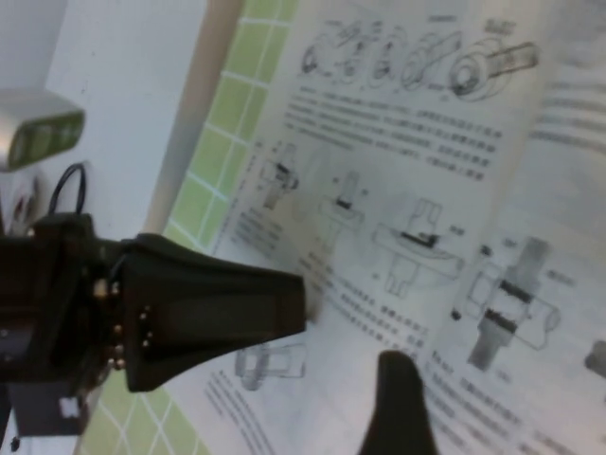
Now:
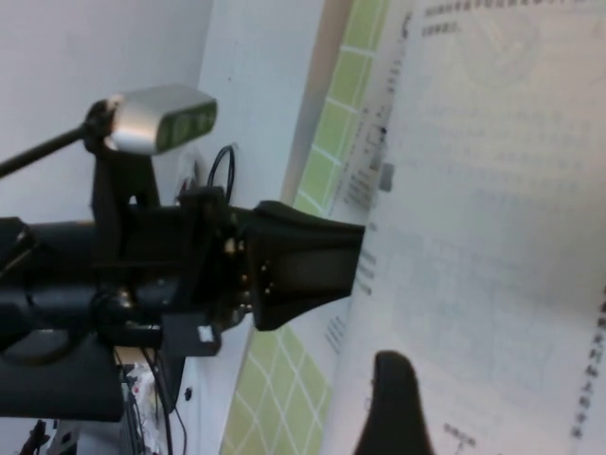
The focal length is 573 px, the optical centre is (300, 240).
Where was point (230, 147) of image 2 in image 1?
[81, 165]
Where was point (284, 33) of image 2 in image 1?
[153, 50]
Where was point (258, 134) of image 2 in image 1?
[118, 153]
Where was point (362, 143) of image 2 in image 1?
[253, 178]
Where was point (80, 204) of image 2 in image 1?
out of view
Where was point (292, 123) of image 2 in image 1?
[161, 146]
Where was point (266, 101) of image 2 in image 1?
[129, 119]
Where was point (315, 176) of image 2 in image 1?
[190, 207]
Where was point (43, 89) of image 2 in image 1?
out of view
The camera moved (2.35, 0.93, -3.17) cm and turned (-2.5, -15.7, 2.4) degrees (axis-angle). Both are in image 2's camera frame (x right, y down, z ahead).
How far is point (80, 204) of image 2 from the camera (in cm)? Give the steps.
In image 1: out of view, so can't triangulate
Depth by eye ≈ 136.3 cm
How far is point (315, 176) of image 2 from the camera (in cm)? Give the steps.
In image 1: (190, 207)
Lens distortion: small
With the camera's turn undone = (190, 207) rotated by (2.5, 15.7, -2.4) degrees = (347, 184)
Disparity in x = 347 − 315 = 32 px
Pixels from centre = 347 − 300 = 47 px
Depth = (focal length × move right − pixels from centre × move ahead) / disparity = (573 × 2.35 − 47 × (-3.17)) / 32 = (1346.55 − (-148.99)) / 32 = 1495.54 / 32 = 46.7 cm
